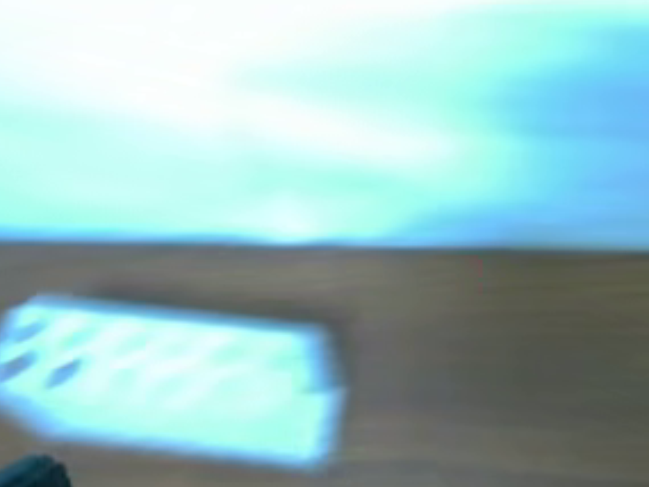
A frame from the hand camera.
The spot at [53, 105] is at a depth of 47 cm.
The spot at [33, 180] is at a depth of 53 cm.
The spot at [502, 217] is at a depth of 50 cm.
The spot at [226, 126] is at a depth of 46 cm.
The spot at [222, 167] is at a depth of 49 cm.
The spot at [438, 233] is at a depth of 53 cm.
